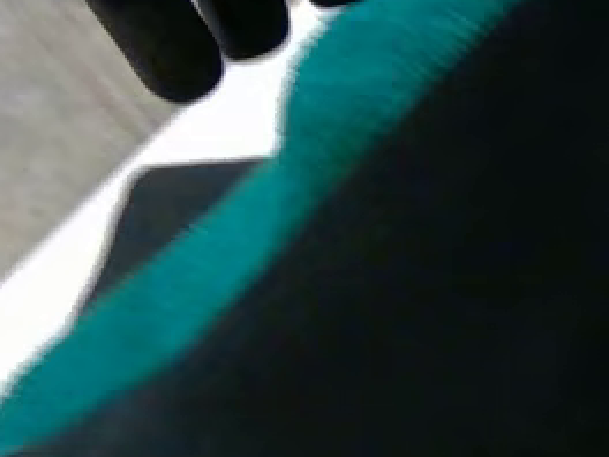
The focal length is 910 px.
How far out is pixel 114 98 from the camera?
0.622 meters

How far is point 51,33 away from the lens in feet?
1.971

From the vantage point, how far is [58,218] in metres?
0.611

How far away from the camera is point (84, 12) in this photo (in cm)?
60.9

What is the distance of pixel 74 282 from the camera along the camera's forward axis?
0.512m

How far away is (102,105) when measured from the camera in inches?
24.39
